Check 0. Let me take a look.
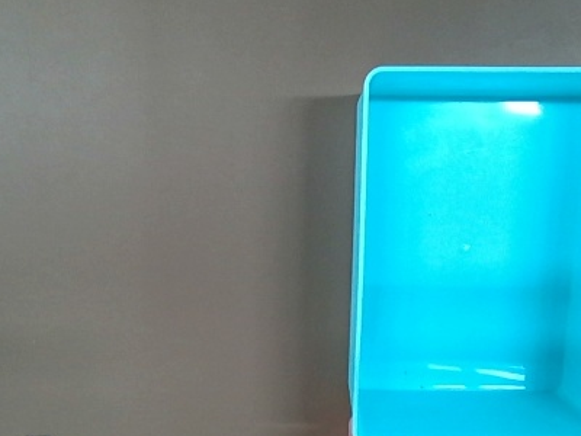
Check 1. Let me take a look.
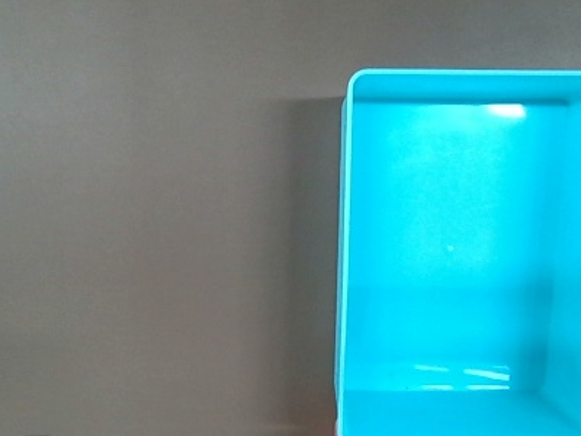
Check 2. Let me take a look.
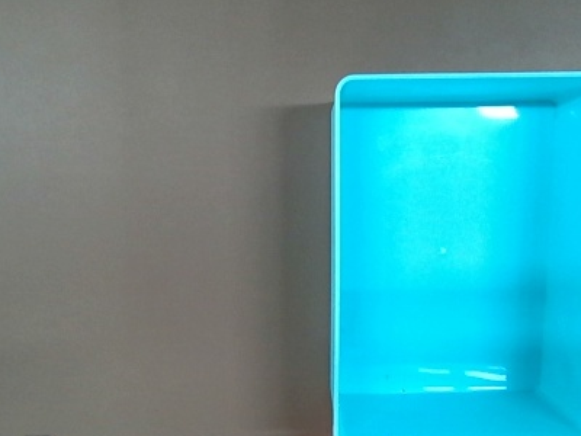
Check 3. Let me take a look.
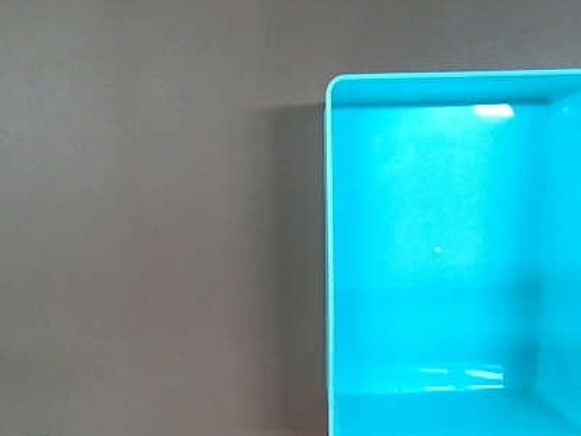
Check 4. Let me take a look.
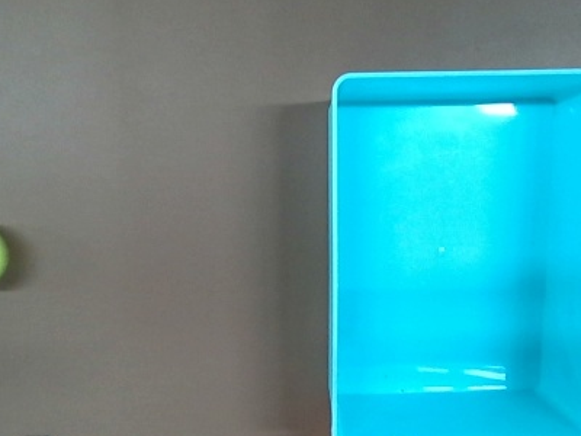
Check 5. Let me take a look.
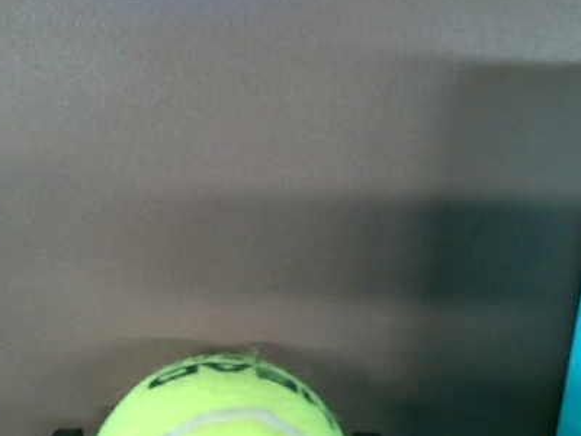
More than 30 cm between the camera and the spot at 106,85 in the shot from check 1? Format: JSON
{"value": true}
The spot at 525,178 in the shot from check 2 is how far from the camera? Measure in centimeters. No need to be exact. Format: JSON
{"value_cm": 57}
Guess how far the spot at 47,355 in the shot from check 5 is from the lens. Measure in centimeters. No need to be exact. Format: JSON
{"value_cm": 15}
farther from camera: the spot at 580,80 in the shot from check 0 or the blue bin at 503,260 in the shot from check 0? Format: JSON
{"value": "blue bin at 503,260 in the shot from check 0"}
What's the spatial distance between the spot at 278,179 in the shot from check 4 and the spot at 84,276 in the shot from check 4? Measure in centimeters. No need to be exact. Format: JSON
{"value_cm": 22}
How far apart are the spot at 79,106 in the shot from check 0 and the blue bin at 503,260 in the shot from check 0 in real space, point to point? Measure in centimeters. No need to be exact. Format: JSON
{"value_cm": 44}
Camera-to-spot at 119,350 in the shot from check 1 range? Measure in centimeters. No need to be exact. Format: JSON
{"value_cm": 56}
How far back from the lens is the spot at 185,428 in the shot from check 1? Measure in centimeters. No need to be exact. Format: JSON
{"value_cm": 57}
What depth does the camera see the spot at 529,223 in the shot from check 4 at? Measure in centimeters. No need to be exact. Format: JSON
{"value_cm": 57}
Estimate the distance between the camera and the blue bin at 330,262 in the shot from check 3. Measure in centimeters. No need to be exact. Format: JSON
{"value_cm": 47}
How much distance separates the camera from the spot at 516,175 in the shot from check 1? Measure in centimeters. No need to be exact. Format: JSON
{"value_cm": 56}
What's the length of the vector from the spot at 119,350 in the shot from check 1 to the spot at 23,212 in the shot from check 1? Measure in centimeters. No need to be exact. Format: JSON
{"value_cm": 17}
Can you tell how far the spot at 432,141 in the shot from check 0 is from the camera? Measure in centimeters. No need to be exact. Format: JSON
{"value_cm": 55}
